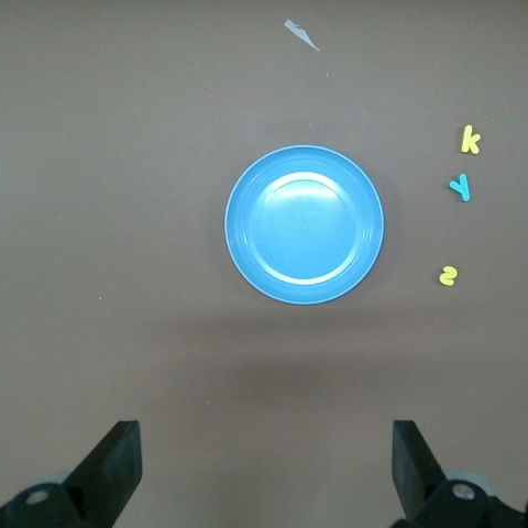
To get the tool pointing straight at the blue plate located at 305,220, which way do I go and by how much? Tell me briefly.
Answer: 23 millimetres right and 90 millimetres up, then it's aligned.
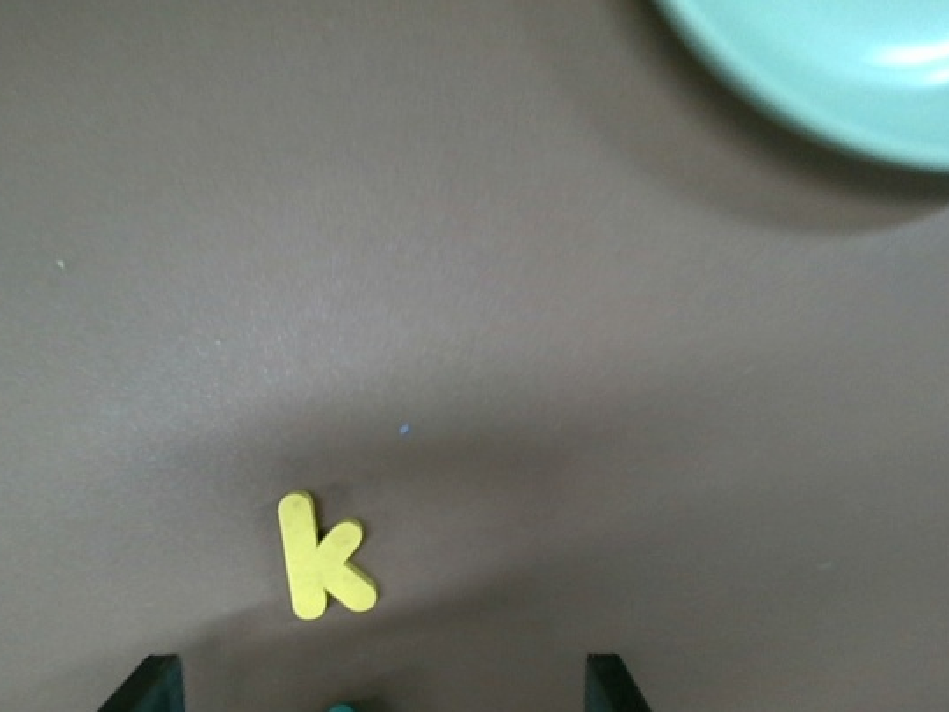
To get the tool pointing straight at the blue plate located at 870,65, which way do I go and by how much? Tell me briefly.
Answer: 139 millimetres right and 159 millimetres up, then it's aligned.
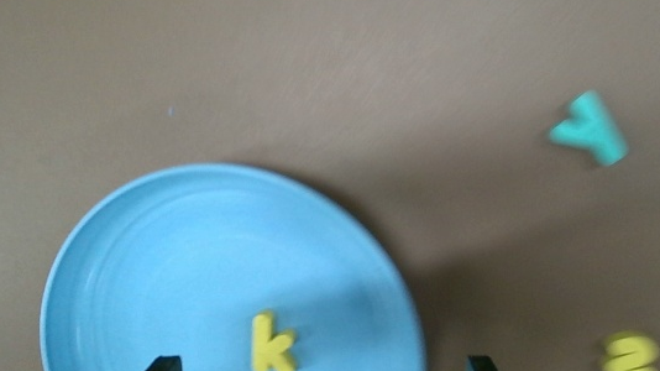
To get the tool pointing straight at the blue plate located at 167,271, which way do I go and by how much? Tell me briefly.
Answer: 90 millimetres left and 8 millimetres up, then it's aligned.
